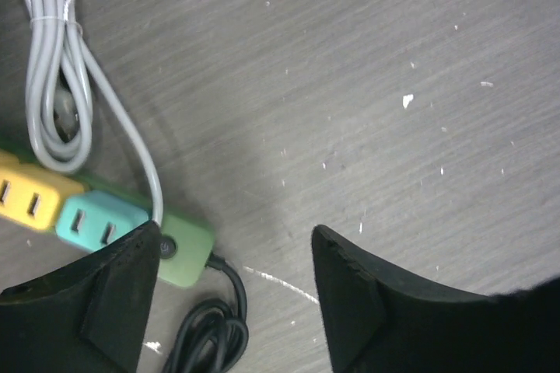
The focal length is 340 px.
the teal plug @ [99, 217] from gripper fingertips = 0.083m.
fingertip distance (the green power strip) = 0.091m.
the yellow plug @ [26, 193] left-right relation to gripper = Left.
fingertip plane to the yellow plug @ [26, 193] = 0.033m.
